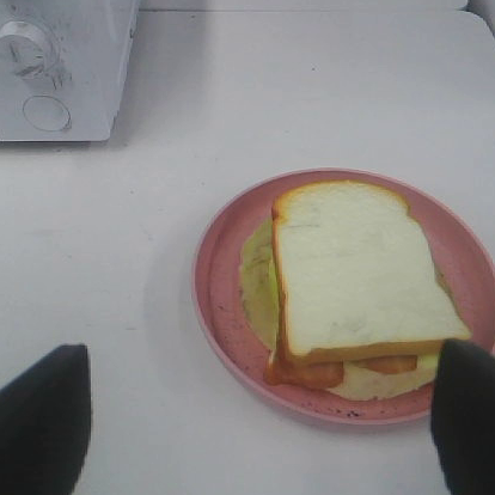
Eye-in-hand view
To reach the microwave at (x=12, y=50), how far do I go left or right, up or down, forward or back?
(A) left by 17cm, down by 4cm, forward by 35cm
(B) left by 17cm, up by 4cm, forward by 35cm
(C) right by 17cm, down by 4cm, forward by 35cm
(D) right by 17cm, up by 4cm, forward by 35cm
B
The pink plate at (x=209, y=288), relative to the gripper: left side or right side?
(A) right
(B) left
B
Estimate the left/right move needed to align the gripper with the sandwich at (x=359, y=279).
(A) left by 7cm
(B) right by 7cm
B
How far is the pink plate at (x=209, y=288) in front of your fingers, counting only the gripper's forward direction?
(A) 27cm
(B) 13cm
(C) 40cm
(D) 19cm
A
